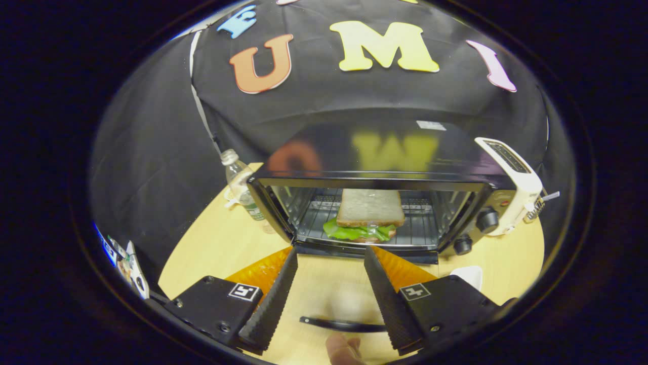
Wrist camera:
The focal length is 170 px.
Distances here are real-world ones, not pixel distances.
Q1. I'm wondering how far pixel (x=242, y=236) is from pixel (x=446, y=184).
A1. ~16.7 inches

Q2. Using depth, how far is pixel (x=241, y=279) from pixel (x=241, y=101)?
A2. 25.5 inches or so.

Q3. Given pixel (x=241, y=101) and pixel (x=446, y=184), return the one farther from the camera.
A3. The farther one is pixel (x=241, y=101).

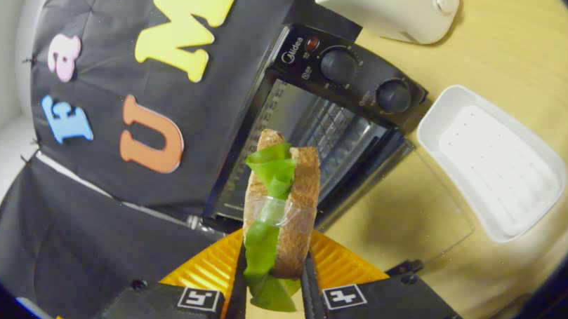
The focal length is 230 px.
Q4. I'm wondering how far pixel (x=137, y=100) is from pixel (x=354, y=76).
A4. ~29.1 inches

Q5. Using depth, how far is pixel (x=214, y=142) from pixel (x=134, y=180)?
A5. 16.0 inches or so.

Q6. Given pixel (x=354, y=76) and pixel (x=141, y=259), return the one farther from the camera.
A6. The farther one is pixel (x=141, y=259).

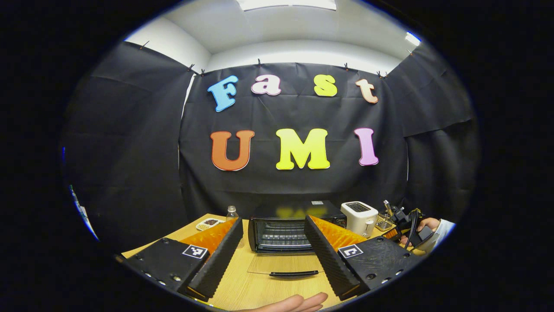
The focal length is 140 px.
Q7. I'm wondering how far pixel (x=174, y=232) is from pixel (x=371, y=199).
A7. ~45.1 inches

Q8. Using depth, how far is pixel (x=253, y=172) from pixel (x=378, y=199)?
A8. 34.1 inches or so.

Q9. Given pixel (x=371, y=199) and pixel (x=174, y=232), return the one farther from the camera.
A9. The farther one is pixel (x=371, y=199).

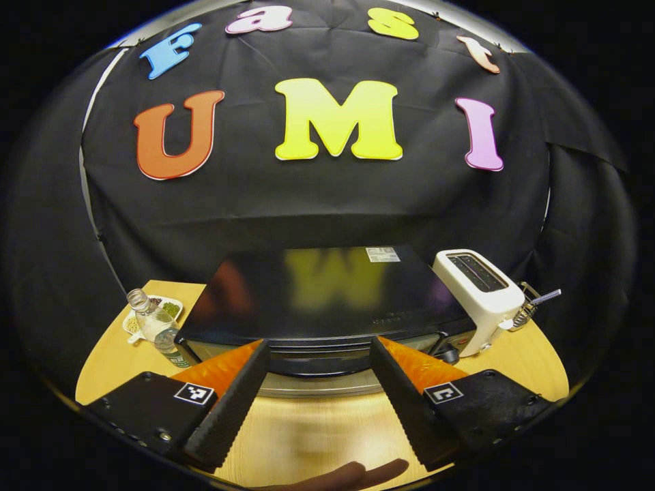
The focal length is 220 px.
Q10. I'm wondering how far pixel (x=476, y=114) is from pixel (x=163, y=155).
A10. ~36.3 inches

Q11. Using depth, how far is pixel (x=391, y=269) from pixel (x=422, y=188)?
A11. 14.9 inches or so.

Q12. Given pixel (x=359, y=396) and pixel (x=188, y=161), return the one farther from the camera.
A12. The farther one is pixel (x=188, y=161).

